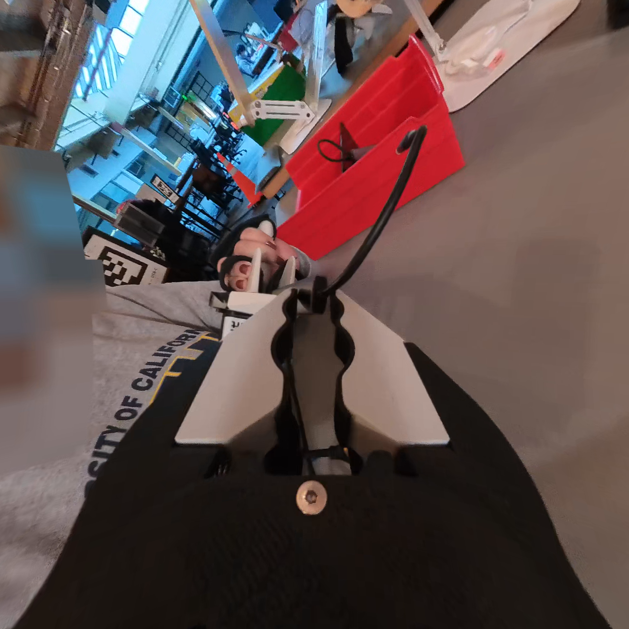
Please report the distance between the lens and point 12,496. In centimeters, please. Answer in JSON.
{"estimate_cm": 21.5}
How far does the camera sit from point 310,61, in centimeters? Answer in JSON.
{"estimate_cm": 77.4}
what is distance of point 122,2 to the camera
In centimeters, please. Answer in JSON.
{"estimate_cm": 363.4}
which one is more distant point 500,226 or point 155,353
Answer in JSON.
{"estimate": "point 155,353"}
In this picture, how far from the camera is point 31,52, in centimeters? Answer in JSON.
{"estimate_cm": 349.3}
